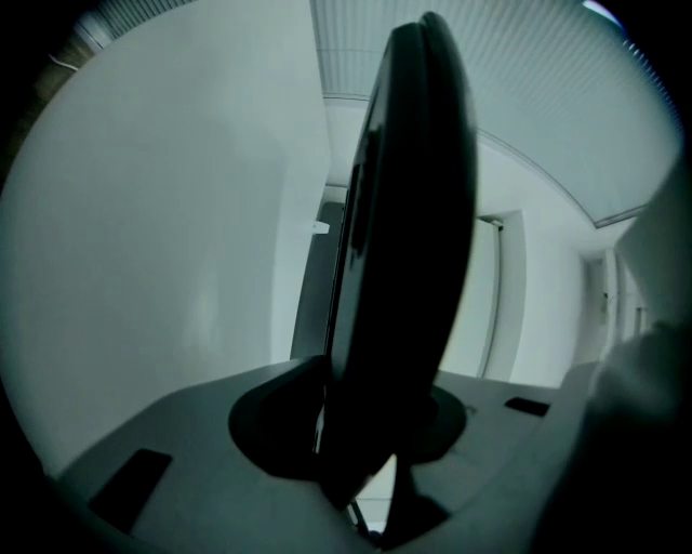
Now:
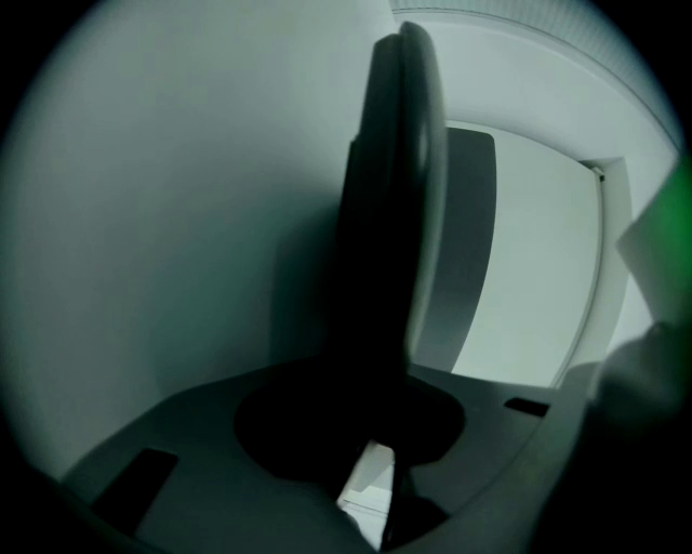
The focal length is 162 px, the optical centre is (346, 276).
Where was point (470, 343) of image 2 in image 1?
[456, 332]
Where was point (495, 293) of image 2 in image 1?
[478, 285]
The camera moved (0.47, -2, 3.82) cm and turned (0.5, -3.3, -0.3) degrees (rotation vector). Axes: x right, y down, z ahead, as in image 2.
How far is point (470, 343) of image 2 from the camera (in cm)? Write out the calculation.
In image 1: (456, 332)
Lens distortion: too large to triangulate
Depth by eye ≈ 52.6 cm
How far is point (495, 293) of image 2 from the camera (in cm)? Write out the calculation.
In image 1: (478, 285)
Lens distortion: too large to triangulate
Depth by eye ≈ 47.6 cm
